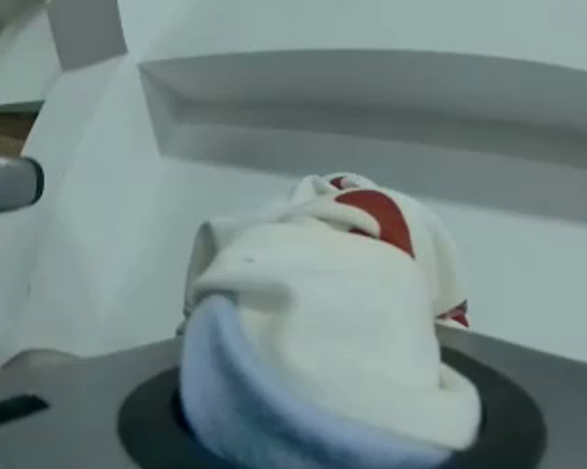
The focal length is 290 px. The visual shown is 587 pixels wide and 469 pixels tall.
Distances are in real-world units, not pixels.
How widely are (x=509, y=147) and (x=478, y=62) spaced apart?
164 mm

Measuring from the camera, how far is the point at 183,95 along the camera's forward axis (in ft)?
2.08

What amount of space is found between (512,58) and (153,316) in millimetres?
750

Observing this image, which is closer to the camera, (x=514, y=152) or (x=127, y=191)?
(x=514, y=152)

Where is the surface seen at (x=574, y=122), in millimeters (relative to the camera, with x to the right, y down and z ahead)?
(430, -157, 302)

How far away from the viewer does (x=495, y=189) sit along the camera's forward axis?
1.227ft

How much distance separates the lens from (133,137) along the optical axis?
1.930ft

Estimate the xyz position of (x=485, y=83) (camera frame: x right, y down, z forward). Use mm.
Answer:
(264, -202, 311)

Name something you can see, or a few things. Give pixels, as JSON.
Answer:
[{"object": "white garment", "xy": [335, 308]}]

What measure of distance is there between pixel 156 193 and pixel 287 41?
0.45m

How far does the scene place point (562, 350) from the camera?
0.992 feet

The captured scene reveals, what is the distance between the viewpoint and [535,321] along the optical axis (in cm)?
32.6

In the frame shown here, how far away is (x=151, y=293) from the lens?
0.60 metres

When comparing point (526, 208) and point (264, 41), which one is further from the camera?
point (264, 41)

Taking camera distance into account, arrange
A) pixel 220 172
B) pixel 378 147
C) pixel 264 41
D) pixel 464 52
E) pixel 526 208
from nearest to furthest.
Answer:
pixel 464 52
pixel 526 208
pixel 264 41
pixel 378 147
pixel 220 172

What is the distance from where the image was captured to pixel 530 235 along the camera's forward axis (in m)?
0.34

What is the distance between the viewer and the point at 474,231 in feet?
1.25

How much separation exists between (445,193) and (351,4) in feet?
1.08
